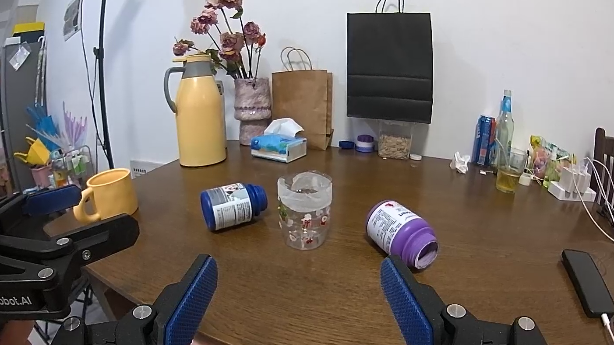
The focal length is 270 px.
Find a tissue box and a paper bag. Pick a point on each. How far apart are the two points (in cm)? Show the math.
Tissue box: at (275, 147), depth ≈ 73.2 cm
Paper bag: at (301, 94), depth ≈ 85.1 cm
Offset across the image ≈ 21.1 cm
Depth offset = 85.1 − 73.2 = 11.9 cm
Total distance = √(offset across the image² + depth offset²) = √(21.1² + 11.9²) = 24.2 cm
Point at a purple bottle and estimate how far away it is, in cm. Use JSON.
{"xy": [396, 230], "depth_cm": 30.4}
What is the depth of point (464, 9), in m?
0.61
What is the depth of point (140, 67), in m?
1.12
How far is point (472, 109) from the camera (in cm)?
72.4
